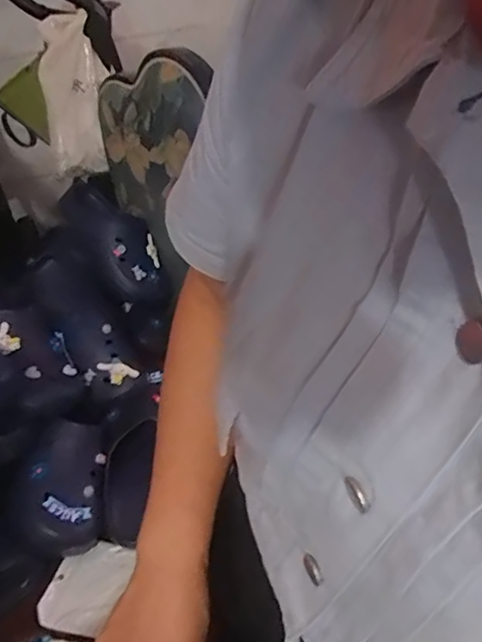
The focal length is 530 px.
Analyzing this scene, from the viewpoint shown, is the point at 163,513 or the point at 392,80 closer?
the point at 392,80

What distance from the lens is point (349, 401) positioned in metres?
0.212

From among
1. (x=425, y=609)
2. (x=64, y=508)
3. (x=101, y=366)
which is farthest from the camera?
(x=101, y=366)

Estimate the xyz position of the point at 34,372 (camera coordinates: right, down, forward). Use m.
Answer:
(-0.292, 0.072, 0.764)

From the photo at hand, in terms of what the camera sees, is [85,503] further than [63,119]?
No

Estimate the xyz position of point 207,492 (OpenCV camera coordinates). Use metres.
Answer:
(-0.025, 0.133, 0.416)

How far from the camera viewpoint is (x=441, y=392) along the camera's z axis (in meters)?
0.184

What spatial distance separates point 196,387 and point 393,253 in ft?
0.921

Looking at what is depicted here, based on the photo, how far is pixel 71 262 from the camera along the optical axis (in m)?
0.908

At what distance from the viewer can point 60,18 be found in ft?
3.819

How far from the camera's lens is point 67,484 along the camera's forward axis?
2.557 ft

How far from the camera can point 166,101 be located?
2.487 ft

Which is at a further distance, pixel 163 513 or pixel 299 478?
pixel 163 513

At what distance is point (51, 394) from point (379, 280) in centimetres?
67.1

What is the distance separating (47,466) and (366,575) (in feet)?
2.106

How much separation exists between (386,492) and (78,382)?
68.1 cm

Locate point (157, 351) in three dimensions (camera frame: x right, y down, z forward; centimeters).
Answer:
(-15.4, 5.6, 99.3)

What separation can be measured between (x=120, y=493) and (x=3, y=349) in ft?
0.879

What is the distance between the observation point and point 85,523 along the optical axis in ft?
2.491

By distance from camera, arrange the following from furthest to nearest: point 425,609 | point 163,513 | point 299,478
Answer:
point 163,513 → point 299,478 → point 425,609

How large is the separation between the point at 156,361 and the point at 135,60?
1089 mm

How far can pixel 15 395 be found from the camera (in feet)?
2.221

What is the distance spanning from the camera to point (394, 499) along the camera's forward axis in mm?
199
